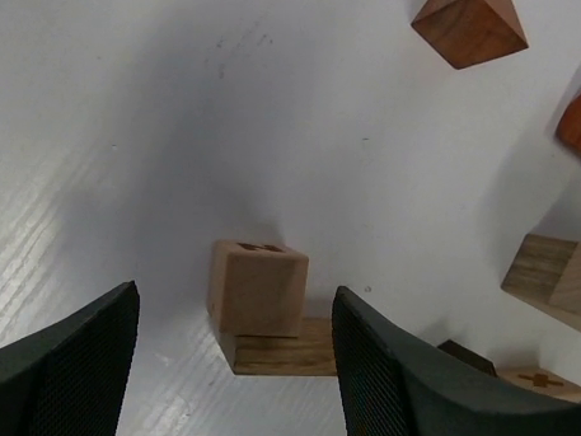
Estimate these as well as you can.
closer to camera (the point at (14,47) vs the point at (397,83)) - The point at (14,47).
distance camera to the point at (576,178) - 25 cm.
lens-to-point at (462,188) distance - 23 cm.
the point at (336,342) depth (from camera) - 14 cm.
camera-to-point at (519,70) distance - 23 cm.
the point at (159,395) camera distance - 20 cm.
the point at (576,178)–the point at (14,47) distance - 25 cm.
